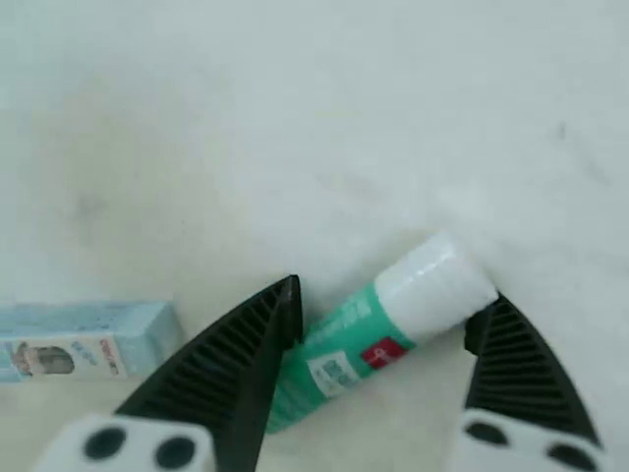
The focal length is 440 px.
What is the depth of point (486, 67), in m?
0.103
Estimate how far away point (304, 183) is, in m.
0.120
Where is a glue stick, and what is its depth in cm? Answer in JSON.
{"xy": [378, 344], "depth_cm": 11.8}
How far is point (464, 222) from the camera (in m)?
0.120
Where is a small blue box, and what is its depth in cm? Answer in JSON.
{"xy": [85, 338], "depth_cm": 12.8}
